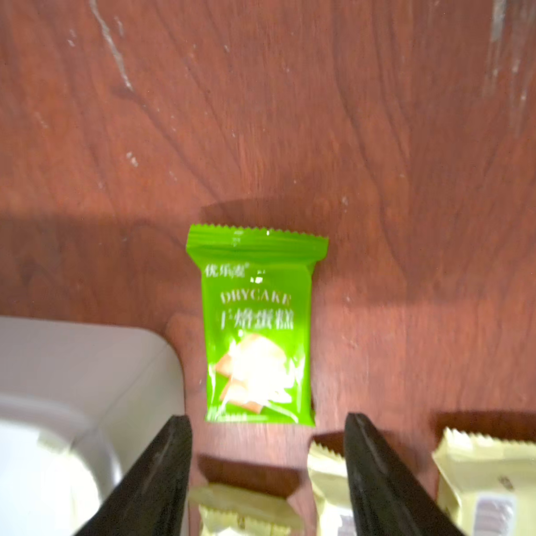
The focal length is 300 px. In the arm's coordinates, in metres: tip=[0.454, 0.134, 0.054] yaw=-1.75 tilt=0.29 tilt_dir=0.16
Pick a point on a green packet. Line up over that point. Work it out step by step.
Green packet: at (257, 324)
Spot straight below the gripper: (281, 384)
Offset right in the image ≈ -0.010 m
Offset up in the image ≈ 0.025 m
Image right, in the arm's axes = (cos(yaw), sin(yaw)) = (cos(-1.75), sin(-1.75)) = (-0.178, -0.984)
Image up, in the arm's axes = (-sin(yaw), cos(yaw)) = (0.984, -0.178)
Move = offset right × image right + offset up × image up = -0.010 × (-0.178, -0.984) + 0.025 × (0.984, -0.178) = (0.026, 0.005) m
Goal = tip + move = (0.454, 0.134) + (0.026, 0.005) = (0.480, 0.139) m
Distance to move = √(0.026² + 0.005²) = 0.026 m
Lined up before moving (within 0.02 m)? 0.026 ≥ 0.02, so no
